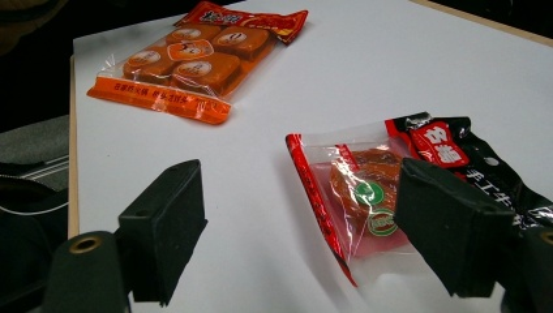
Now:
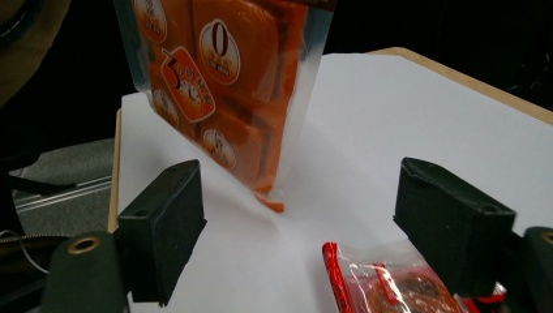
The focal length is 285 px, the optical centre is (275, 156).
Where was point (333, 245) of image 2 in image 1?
[296, 136]
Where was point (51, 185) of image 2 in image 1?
[18, 165]
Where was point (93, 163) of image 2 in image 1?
[60, 140]
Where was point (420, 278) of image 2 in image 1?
[380, 152]
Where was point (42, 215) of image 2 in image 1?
hidden
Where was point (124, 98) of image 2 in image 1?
[76, 42]
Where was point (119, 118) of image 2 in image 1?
[72, 60]
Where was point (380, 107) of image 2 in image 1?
[344, 30]
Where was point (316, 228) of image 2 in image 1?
[281, 132]
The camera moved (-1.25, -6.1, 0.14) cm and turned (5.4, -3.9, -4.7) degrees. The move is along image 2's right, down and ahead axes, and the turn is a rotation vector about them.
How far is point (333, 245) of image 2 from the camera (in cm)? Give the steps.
In image 1: (296, 136)
Lens distortion: small
Corrected for the turn = (296, 136) rotated by (-5.4, 3.9, 4.7) degrees = (316, 165)
Disparity in y = 165 - 245 = -80 px
Pixels from centre = 165 - 156 = 9 px
Depth = (focal length * move down - pixels from centre * move ahead) / disparity = (285 * (-6.1) - 9 * 0.14) / (-80) = (-1738.5 - 1.26) / (-80) = -1739.76 / (-80) = 21.7 cm
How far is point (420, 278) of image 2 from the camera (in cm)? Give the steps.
In image 1: (380, 152)
Lens distortion: small
Corrected for the turn = (380, 152) rotated by (-5.4, 3.9, 4.7) degrees = (402, 189)
Disparity in y = 189 - 278 = -89 px
Pixels from centre = 189 - 156 = 33 px
Depth = (focal length * move down - pixels from centre * move ahead) / disparity = (285 * (-6.1) - 33 * 0.14) / (-89) = (-1738.5 - 4.62) / (-89) = -1743.12 / (-89) = 19.6 cm
